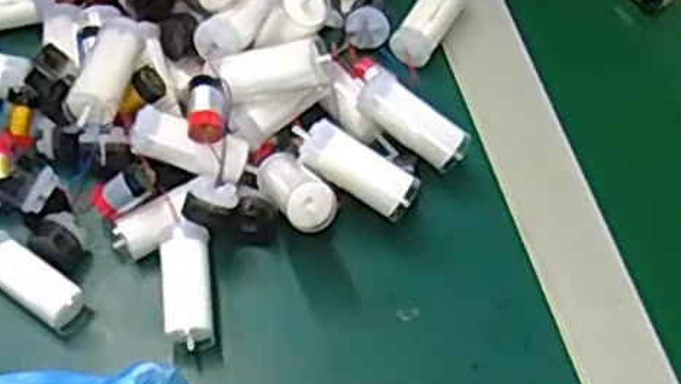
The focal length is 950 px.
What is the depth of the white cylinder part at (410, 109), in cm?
43.0
